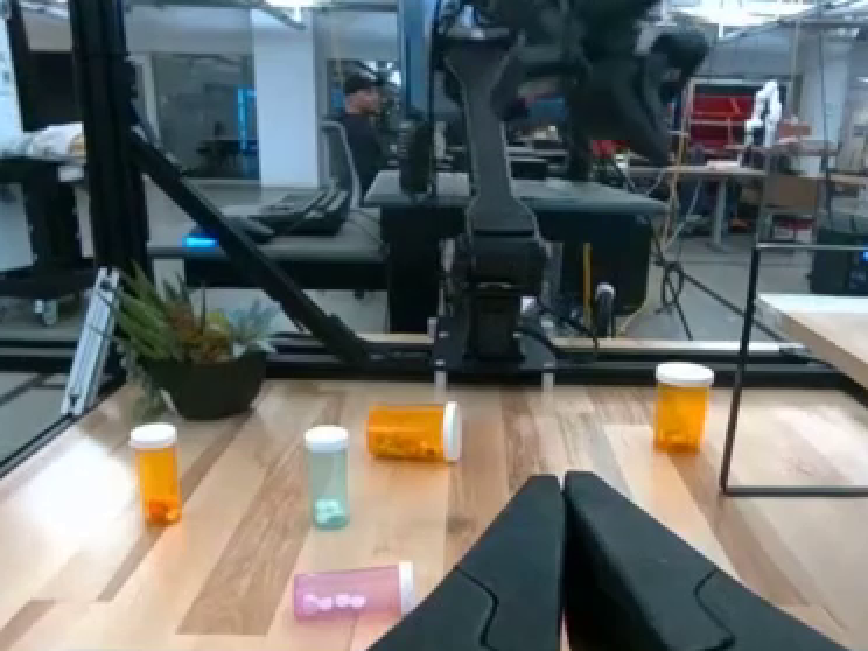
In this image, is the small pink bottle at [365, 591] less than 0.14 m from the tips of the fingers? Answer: no
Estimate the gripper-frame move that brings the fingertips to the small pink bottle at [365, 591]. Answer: left: 0.083 m / down: 0.209 m / forward: 0.262 m
